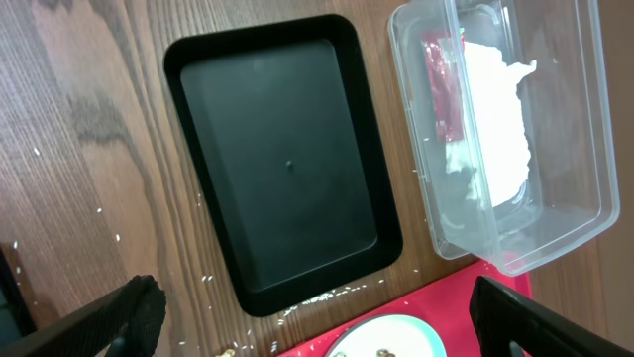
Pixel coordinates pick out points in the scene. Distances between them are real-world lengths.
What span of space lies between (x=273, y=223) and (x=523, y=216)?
0.355 m

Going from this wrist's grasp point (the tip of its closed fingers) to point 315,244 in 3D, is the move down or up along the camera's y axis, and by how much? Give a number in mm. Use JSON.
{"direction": "down", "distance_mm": 41}

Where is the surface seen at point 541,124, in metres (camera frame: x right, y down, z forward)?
(0.298, -0.073, 0.424)

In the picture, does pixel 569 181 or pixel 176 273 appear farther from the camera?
pixel 569 181

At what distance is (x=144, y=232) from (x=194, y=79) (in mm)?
158

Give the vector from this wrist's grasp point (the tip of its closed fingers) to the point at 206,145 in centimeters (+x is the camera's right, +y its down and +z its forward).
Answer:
(-11.2, -6.8, 23.2)

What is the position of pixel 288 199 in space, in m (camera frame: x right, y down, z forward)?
(-0.032, 0.023, 0.358)

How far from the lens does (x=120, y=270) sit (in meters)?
0.309

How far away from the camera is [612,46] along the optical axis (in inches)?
19.29

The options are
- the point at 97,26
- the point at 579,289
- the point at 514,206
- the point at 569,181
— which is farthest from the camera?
the point at 579,289

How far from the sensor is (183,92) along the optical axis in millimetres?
316

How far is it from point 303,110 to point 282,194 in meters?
0.096

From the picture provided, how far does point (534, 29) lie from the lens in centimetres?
39.4

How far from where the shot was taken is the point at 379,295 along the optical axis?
402 millimetres

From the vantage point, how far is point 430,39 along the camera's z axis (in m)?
0.386

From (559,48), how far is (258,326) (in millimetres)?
475

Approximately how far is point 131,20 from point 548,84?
477 mm

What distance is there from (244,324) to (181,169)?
181 millimetres

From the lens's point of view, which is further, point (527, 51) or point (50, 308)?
point (527, 51)

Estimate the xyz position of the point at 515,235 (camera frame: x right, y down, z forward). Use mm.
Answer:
(264, 75, 426)

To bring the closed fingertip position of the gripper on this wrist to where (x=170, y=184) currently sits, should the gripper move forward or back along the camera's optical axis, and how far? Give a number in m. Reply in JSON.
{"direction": "forward", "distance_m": 0.223}

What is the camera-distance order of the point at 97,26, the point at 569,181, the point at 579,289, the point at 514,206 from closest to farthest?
the point at 97,26 → the point at 569,181 → the point at 514,206 → the point at 579,289

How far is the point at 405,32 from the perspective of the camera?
0.382 metres

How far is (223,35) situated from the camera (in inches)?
11.48

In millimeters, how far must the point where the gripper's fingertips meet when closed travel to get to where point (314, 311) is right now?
306

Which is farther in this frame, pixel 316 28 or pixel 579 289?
pixel 579 289

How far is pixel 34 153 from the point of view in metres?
0.282
